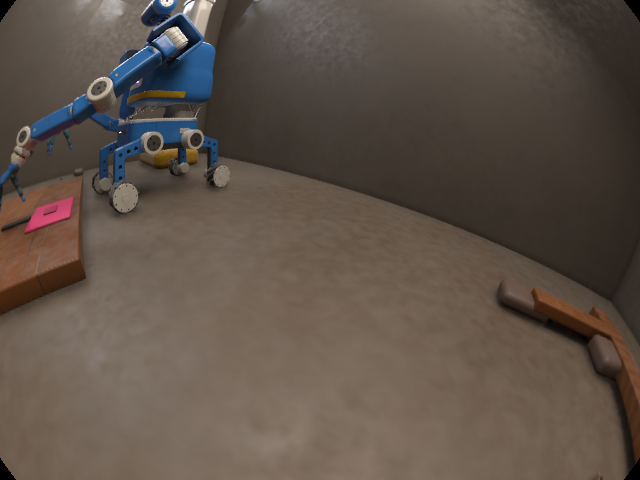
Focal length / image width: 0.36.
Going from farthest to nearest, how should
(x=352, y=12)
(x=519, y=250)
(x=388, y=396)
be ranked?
1. (x=352, y=12)
2. (x=519, y=250)
3. (x=388, y=396)

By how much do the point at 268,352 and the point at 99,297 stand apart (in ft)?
1.173

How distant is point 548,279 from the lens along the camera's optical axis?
67.1 centimetres

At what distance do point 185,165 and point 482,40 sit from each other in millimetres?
1772

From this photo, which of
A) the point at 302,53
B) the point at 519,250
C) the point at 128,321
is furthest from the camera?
the point at 302,53

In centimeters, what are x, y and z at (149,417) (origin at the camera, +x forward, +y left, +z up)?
(16.7, 20.4, -21.2)

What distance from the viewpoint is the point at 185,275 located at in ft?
1.411

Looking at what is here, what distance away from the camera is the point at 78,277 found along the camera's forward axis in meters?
0.305

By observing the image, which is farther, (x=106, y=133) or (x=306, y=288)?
(x=106, y=133)

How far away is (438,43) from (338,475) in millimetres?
1564

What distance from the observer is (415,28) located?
2.731 ft

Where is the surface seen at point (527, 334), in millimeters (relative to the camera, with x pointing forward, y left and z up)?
(377, -508, -231)

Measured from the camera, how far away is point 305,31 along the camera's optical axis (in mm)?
1192

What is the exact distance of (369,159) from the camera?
126.2 cm

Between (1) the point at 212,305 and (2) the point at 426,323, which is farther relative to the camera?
(2) the point at 426,323

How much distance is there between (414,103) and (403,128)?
0.156 m

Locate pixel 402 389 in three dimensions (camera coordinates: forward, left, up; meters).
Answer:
(0.274, -0.119, -0.215)

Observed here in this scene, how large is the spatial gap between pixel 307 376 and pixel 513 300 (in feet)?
1.802

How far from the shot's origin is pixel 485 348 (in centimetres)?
34.7

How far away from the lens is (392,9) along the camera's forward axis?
0.842m

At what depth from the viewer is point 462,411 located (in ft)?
0.757

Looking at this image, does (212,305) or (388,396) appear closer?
(388,396)

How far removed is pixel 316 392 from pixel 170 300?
299mm
